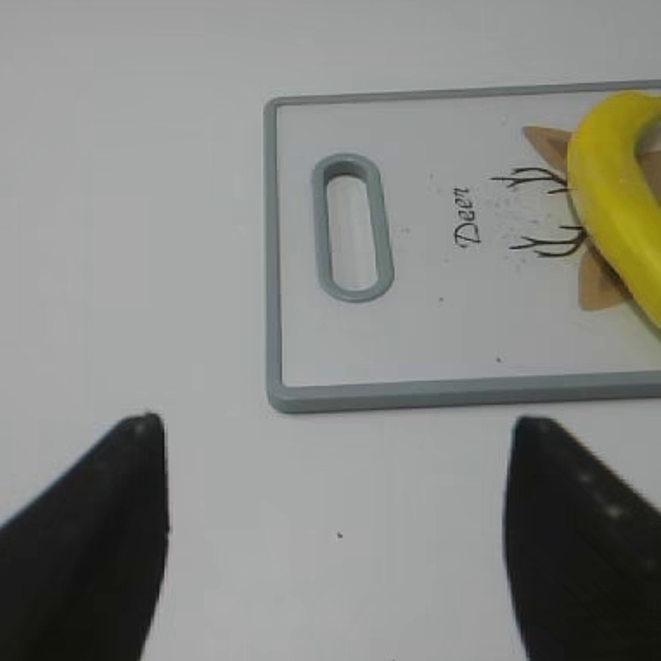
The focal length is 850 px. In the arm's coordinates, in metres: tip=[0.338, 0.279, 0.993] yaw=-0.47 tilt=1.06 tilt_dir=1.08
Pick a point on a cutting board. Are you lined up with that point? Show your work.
Cutting board: pixel (488, 367)
Spot straight below the gripper: below the picture
Offset right in the picture: about 0.086 m
Offset up in the picture: about 0.170 m
Picture right, in the arm's axes = (cos(yaw), sin(yaw)) = (cos(-0.47), sin(-0.47)) = (0.892, -0.453)
Picture up, in the arm's axes = (-sin(yaw), cos(yaw)) = (0.453, 0.892)
Move = offset right * picture right + offset up * picture up = 0.086 * (0.892, -0.453) + 0.170 * (0.453, 0.892) = (0.154, 0.113) m
Goal = tip + move = (0.338, 0.279) + (0.154, 0.113) = (0.492, 0.392) m
Length of the move = sqrt(0.154^2 + 0.113^2) = 0.191 m
Lined up (within 0.02 m)? 0.191 >= 0.02, so no
